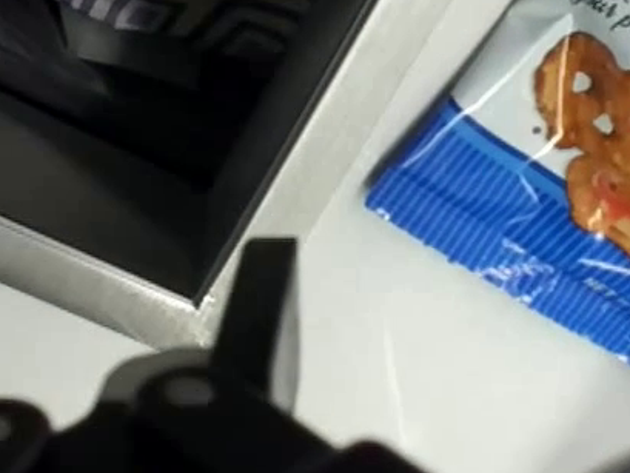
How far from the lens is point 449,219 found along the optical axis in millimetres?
306

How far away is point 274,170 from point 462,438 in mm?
108

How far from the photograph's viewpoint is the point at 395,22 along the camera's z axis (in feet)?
0.943

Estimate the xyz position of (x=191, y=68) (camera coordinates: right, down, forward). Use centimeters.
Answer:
(-5.4, -7.5, 50.2)

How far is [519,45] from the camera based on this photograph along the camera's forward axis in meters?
0.287

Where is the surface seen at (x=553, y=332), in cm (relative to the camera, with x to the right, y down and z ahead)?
(7.1, 2.8, 33.5)

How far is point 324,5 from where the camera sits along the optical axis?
1.109 feet

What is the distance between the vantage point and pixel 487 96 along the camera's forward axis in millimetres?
292

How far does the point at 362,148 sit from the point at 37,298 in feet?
0.326

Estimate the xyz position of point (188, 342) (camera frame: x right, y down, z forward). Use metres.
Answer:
(-0.035, 0.030, 0.326)

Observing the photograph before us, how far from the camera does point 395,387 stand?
34.2 cm

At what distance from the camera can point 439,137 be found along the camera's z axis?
297 mm

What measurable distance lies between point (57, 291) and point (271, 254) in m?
0.183

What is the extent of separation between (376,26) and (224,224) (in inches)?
3.10

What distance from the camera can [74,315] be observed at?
32.6cm

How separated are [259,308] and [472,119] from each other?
0.170m

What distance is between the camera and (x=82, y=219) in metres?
0.330
